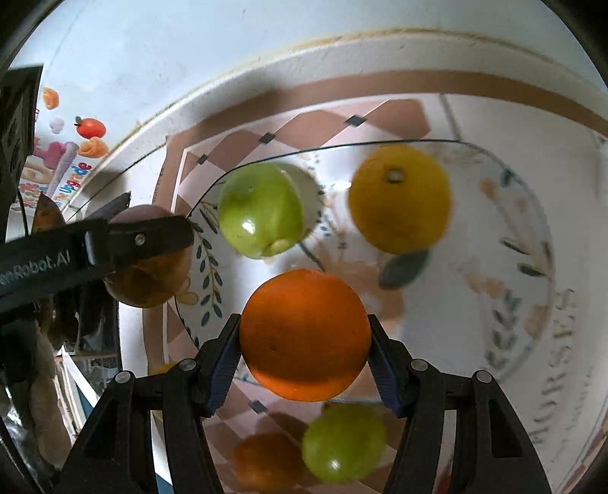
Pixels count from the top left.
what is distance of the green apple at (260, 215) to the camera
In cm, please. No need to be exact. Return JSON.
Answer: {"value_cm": 12}
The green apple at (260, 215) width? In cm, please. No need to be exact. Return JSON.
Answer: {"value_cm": 5}
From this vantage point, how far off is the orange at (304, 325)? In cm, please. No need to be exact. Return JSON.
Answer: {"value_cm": 8}
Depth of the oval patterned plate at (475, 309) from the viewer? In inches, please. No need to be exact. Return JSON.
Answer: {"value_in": 4}
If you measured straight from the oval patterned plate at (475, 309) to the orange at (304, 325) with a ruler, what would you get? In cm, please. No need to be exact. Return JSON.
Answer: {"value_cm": 11}
